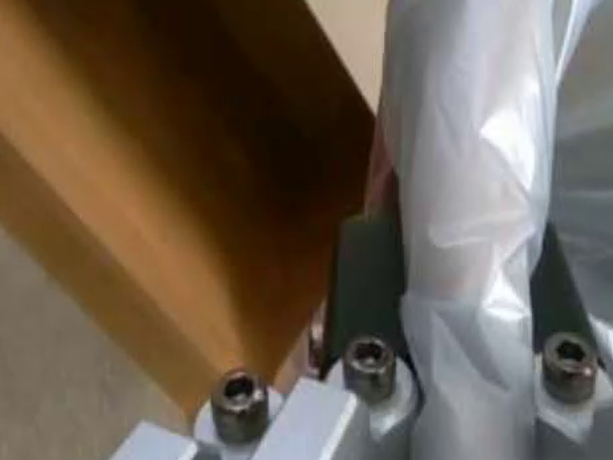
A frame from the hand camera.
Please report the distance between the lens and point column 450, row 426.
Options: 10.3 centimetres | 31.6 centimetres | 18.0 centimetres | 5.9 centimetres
10.3 centimetres
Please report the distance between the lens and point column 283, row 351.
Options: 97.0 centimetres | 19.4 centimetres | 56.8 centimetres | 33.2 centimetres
56.8 centimetres
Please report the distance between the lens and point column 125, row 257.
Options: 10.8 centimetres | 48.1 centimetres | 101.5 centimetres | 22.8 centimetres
48.1 centimetres
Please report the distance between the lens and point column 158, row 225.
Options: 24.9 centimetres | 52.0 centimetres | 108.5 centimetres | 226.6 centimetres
52.0 centimetres
